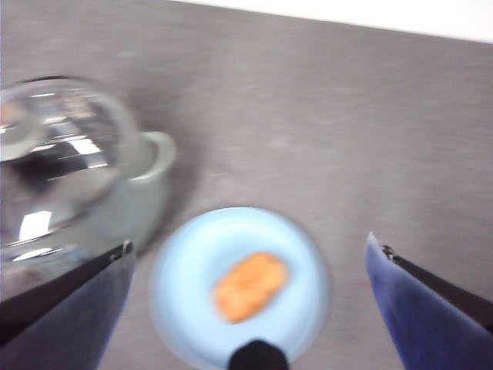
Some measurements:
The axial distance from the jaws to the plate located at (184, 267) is 26.2 cm.
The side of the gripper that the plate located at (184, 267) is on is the left.
